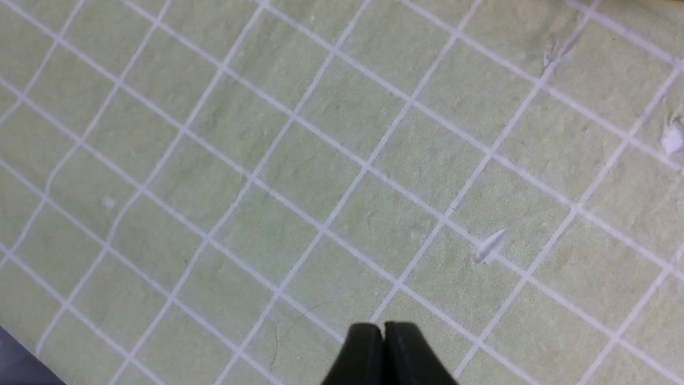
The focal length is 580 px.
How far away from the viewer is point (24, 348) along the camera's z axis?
0.346 metres

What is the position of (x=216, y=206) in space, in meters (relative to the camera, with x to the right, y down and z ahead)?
(-0.068, 0.008, 0.318)

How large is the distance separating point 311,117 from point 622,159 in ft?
0.509

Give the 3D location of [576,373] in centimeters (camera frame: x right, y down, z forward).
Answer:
(11.1, 8.6, 27.1)

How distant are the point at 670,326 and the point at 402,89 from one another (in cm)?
17.1

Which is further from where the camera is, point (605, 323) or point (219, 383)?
point (219, 383)

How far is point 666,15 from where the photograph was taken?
0.274m

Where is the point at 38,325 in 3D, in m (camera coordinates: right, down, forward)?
(-0.172, 0.076, 0.337)

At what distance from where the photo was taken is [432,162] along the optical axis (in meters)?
0.294

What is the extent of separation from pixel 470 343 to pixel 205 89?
0.195m

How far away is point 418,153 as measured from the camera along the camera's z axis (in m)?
0.296

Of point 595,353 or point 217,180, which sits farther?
point 217,180

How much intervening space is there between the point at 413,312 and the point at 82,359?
0.615 ft

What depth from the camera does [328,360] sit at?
0.974 ft

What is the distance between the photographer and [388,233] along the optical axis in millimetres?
296

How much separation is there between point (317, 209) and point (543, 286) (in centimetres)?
11.9

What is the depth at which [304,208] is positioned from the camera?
307 mm

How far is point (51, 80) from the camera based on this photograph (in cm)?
34.8

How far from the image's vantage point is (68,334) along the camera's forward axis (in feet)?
1.091

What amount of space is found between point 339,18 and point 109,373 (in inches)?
9.06

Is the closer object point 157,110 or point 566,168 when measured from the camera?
point 566,168
